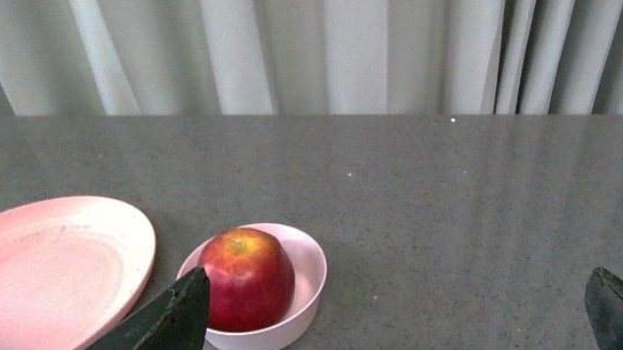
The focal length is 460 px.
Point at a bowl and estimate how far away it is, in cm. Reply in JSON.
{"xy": [305, 253], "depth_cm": 40.0}
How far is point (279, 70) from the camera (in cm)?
71.3
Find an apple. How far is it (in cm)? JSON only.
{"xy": [247, 264], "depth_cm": 33.7}
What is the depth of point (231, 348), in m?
0.338
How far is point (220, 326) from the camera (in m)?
0.339
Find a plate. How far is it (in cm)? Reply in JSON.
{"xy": [74, 257], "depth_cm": 44.4}
